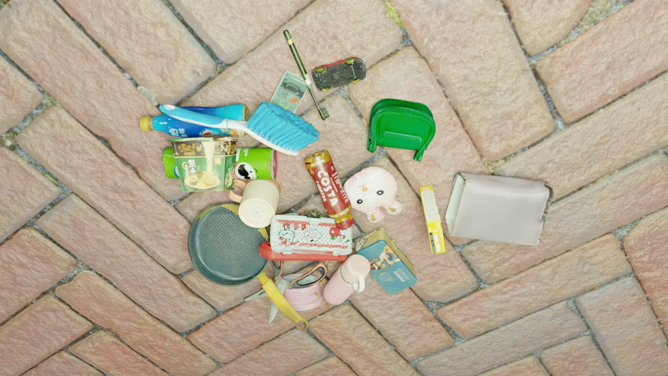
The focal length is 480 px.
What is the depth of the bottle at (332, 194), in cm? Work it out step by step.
Edges: (314, 153), (347, 228)
Physical span across the view ≈ 17.8 cm
Span in the image = √((347 - 314)² + (228 - 153)²) = 82 px
Depth = focal length · physical span / span in the image = 480 · 17.8 / 82 = 104.2 cm
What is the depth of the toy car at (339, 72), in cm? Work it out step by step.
Edges: (313, 81), (365, 66)
Physical span across the view ≈ 10.4 cm
Span in the image = √((365 - 313)² + (81 - 66)²) = 54 px
Depth = focal length · physical span / span in the image = 480 · 10.4 / 54 = 92.4 cm
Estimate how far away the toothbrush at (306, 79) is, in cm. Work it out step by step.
Edges: (284, 30), (326, 118)
Physical span across the view ≈ 18.8 cm
Span in the image = √((326 - 284)² + (118 - 30)²) = 98 px
Depth = focal length · physical span / span in the image = 480 · 18.8 / 98 = 92.1 cm
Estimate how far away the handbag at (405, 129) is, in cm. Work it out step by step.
Edges: (369, 120), (435, 133)
Physical span across the view ≈ 13.6 cm
Span in the image = √((435 - 369)² + (133 - 120)²) = 67 px
Depth = focal length · physical span / span in the image = 480 · 13.6 / 67 = 97.4 cm
